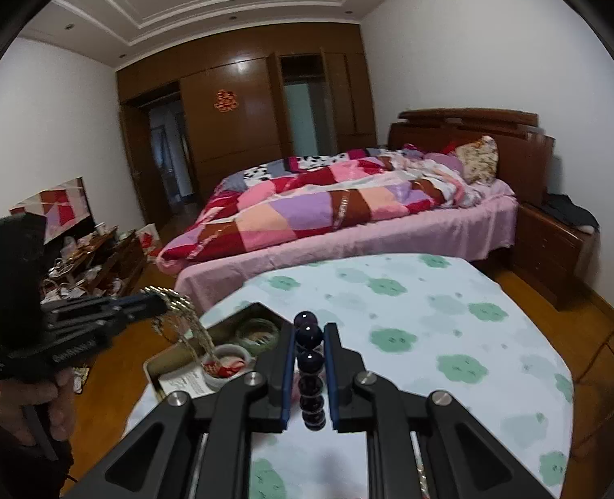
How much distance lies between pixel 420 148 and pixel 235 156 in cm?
227.9

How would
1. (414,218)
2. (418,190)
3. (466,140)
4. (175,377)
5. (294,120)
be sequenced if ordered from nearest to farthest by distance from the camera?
(175,377), (414,218), (418,190), (466,140), (294,120)

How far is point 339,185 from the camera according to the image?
122.2 cm

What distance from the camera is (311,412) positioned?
11.8 centimetres

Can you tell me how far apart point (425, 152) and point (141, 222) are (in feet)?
11.341

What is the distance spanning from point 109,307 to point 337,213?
0.954 m

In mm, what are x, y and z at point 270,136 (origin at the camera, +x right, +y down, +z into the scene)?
(-491, -1536, 3085)

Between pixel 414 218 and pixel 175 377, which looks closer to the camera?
pixel 175 377

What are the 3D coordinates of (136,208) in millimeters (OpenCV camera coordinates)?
(-2253, -583, 2691)

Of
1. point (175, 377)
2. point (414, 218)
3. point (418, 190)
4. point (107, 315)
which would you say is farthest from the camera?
point (418, 190)

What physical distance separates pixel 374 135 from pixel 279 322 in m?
3.687

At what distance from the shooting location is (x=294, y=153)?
10.076 ft

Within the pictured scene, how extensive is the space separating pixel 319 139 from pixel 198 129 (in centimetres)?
189.5

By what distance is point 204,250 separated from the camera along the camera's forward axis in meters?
0.944

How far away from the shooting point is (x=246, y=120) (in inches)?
114.61

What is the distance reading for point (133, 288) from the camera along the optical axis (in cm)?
176.4

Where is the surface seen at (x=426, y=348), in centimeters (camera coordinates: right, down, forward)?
(16.1, 13.0, 28.5)

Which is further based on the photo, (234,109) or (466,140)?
(234,109)

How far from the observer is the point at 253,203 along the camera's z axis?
1173 mm

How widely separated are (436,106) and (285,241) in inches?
88.07

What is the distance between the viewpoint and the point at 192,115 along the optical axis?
2672 millimetres

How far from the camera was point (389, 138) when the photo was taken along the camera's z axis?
8.739ft

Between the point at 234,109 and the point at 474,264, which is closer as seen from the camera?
the point at 474,264
